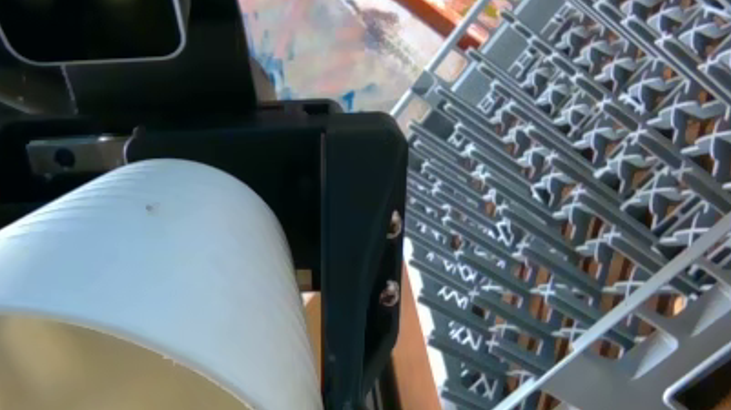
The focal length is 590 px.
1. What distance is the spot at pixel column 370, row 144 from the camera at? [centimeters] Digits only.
14.2
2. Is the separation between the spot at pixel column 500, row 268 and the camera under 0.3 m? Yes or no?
No
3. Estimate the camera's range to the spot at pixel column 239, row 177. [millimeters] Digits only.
151
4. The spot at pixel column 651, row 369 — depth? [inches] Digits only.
13.5
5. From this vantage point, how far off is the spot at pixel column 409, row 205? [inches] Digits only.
25.7
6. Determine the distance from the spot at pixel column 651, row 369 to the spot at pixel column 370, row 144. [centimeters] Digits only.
27.8
